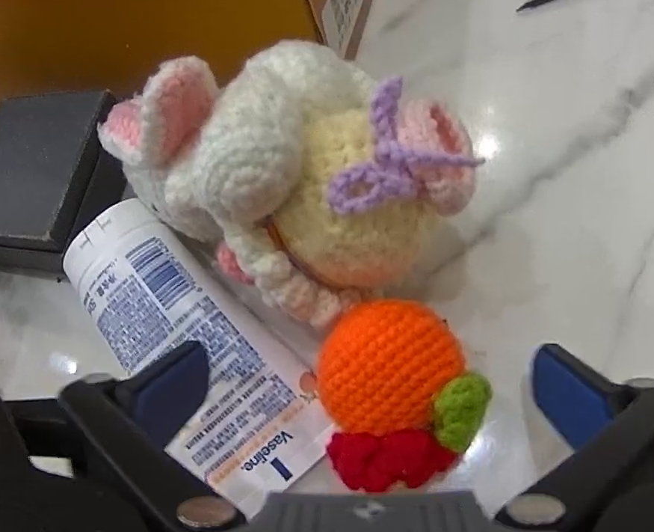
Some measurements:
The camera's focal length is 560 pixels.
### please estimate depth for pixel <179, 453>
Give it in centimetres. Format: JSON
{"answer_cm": 16.9}

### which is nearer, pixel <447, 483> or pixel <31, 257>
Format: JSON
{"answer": "pixel <447, 483>"}

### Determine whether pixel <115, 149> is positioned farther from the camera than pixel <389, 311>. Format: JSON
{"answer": true}

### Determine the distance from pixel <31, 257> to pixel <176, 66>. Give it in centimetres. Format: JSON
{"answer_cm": 11.2}

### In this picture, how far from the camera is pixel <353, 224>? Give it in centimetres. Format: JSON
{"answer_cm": 14.0}

